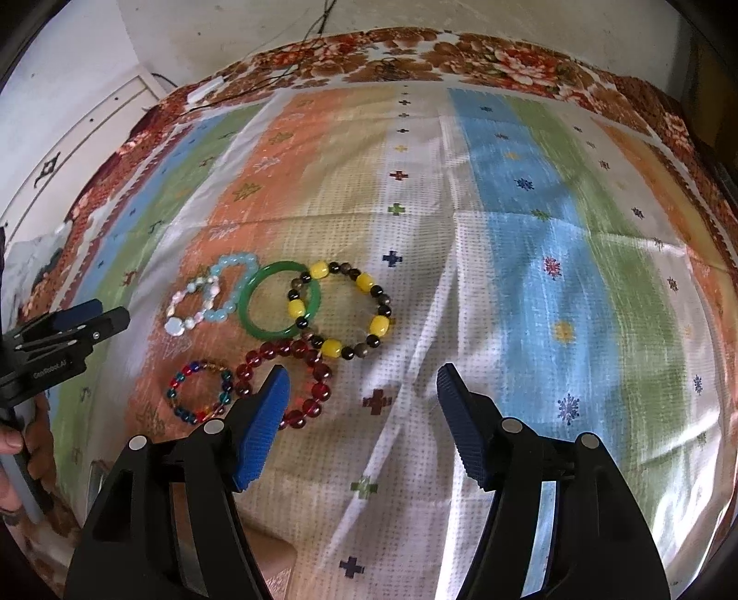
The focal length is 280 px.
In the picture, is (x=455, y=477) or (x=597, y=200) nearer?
(x=455, y=477)

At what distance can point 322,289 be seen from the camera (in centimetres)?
22.3

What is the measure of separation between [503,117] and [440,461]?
18.83 inches

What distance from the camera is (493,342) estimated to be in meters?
0.183

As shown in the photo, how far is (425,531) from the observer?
0.122 metres

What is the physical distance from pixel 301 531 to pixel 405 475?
77mm

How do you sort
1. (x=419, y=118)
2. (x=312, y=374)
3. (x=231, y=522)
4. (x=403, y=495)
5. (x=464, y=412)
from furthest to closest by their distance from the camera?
(x=419, y=118) > (x=312, y=374) > (x=403, y=495) > (x=464, y=412) > (x=231, y=522)

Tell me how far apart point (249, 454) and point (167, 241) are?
33.4 centimetres

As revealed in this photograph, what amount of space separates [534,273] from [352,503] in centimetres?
21.5

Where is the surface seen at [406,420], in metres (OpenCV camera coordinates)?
(0.024, 0.074, 0.165)

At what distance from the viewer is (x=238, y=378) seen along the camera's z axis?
193 millimetres

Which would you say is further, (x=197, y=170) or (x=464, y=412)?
(x=197, y=170)

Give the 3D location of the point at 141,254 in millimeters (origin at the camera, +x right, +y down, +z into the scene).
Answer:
(-303, -64, 286)

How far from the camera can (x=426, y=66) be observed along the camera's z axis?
0.490 metres

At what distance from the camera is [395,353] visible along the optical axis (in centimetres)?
18.9

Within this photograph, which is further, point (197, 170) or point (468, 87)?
point (468, 87)

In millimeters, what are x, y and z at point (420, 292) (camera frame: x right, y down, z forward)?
(39, -8, 209)

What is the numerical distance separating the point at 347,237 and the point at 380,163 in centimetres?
11.9

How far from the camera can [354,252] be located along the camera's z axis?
0.237 metres

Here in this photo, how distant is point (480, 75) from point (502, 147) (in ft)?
1.231

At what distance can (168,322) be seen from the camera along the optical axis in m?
0.221

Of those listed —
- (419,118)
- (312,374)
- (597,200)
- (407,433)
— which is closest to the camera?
(407,433)

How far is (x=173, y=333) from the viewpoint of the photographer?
0.218 metres
